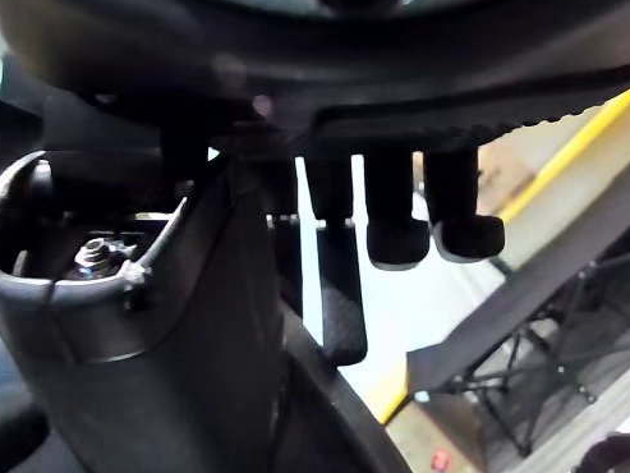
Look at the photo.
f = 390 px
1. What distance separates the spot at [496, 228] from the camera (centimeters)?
13 centimetres
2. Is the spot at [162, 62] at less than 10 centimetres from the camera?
yes
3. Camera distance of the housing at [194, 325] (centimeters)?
6 centimetres
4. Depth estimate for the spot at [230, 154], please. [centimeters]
7 centimetres
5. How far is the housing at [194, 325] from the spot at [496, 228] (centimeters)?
10 centimetres
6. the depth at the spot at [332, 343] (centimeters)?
13 centimetres
